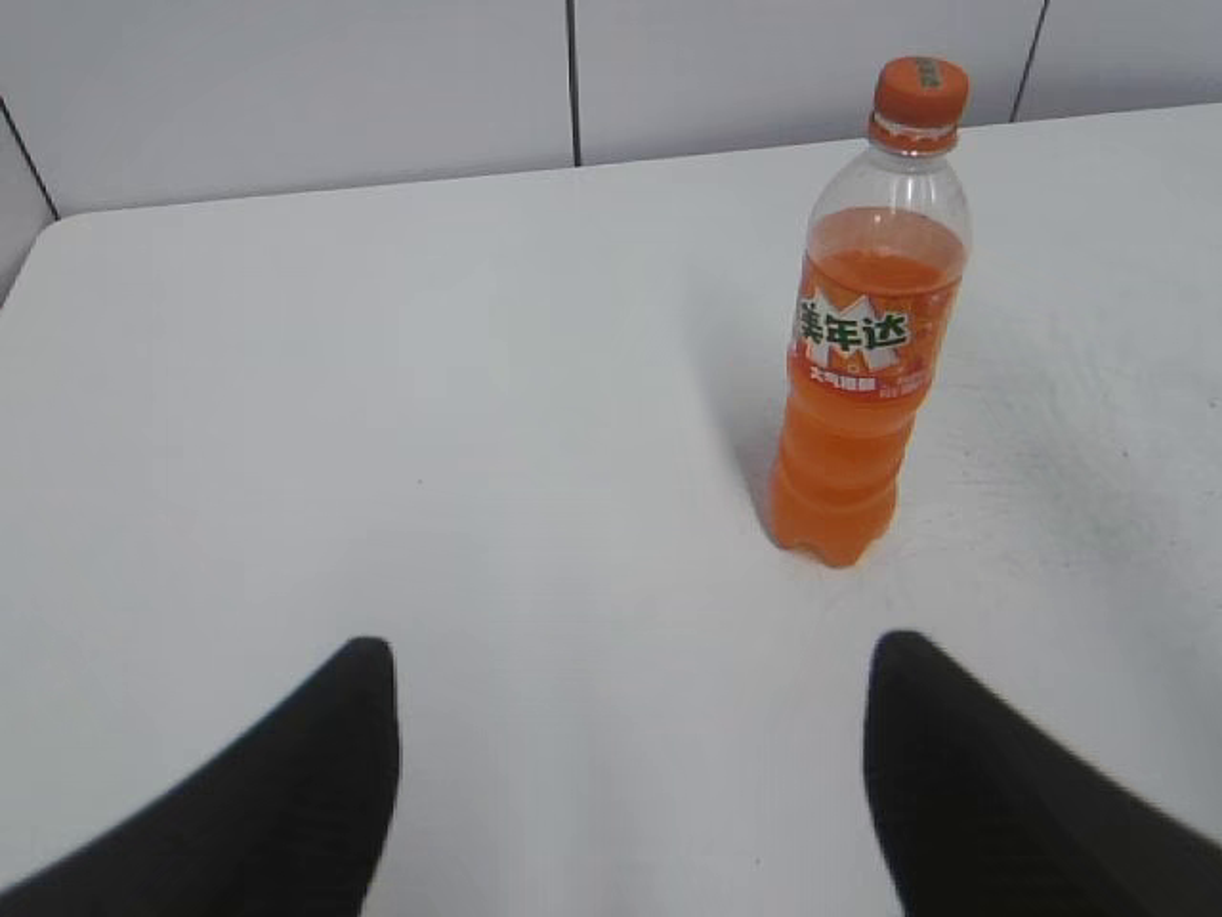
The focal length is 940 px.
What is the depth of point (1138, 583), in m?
0.448
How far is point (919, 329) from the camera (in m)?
0.355
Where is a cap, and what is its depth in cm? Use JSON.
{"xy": [921, 90], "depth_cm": 31.8}
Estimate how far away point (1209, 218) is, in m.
0.676
